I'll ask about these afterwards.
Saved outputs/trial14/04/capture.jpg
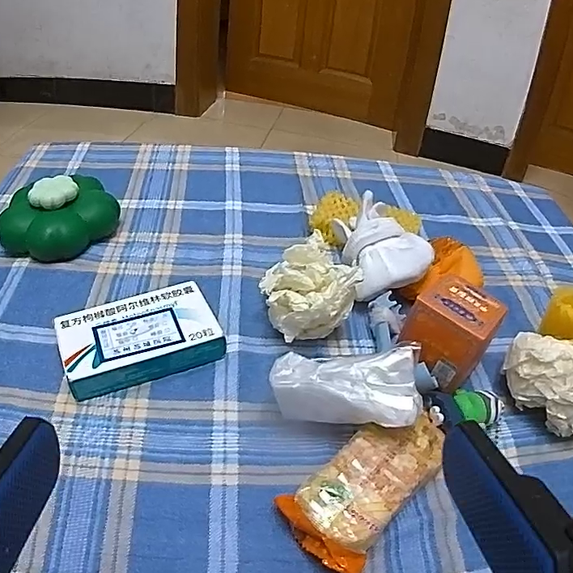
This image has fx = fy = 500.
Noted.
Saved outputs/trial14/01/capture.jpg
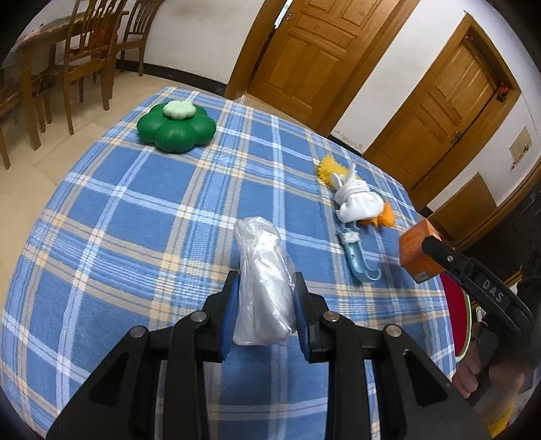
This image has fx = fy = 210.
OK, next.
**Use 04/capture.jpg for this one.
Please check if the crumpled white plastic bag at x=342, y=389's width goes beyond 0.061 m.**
No

